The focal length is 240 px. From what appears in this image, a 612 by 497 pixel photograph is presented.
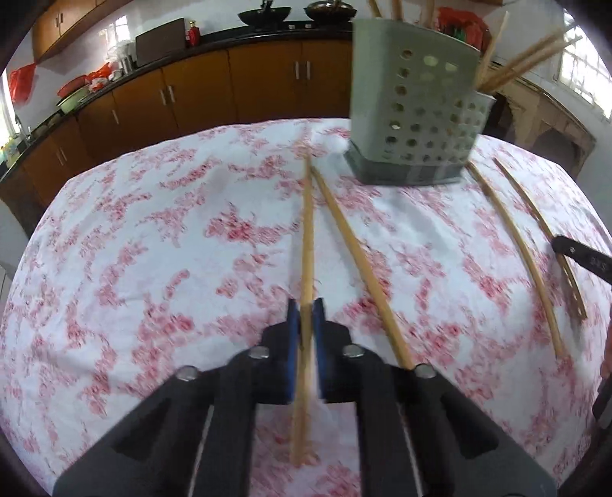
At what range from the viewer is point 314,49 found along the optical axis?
0.883 meters

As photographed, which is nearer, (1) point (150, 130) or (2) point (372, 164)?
(2) point (372, 164)

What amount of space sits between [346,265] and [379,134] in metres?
0.106

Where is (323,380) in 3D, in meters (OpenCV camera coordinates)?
(0.006, 0.045, 0.072)

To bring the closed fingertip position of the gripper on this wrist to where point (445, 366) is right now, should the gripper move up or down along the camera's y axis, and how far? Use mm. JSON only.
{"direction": "down", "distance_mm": 33}

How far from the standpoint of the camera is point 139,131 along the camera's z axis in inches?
41.70

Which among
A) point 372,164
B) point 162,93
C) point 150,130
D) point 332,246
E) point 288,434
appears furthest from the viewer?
point 150,130

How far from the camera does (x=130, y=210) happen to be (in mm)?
191

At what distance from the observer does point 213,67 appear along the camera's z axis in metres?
0.885

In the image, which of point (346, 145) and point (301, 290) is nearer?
point (301, 290)

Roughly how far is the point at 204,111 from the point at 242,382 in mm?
1426

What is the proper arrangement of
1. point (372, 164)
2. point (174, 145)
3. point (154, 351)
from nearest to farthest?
point (154, 351), point (372, 164), point (174, 145)

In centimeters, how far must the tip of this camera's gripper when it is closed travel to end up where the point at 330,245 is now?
5.0

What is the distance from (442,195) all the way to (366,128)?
0.098 metres

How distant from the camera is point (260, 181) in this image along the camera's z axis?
0.204 metres

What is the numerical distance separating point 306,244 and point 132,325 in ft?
0.440

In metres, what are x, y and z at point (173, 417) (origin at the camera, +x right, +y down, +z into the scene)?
(-0.039, 0.049, 0.048)

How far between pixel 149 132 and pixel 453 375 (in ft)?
5.407

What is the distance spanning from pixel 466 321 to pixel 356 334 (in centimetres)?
7.5

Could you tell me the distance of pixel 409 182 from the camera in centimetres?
19.8

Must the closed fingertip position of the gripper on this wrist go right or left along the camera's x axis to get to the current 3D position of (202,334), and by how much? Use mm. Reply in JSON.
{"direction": "left", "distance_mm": 60}

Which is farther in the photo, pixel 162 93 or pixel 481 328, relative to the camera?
pixel 162 93

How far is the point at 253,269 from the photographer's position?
0.148 metres

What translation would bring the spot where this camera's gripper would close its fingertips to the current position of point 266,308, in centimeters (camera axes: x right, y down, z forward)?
(-2.2, 0.0, 0.1)

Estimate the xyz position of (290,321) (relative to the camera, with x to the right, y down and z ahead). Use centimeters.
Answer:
(-0.6, 3.2, 10.2)

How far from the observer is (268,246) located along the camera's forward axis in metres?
0.160

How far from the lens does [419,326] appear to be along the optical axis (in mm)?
122
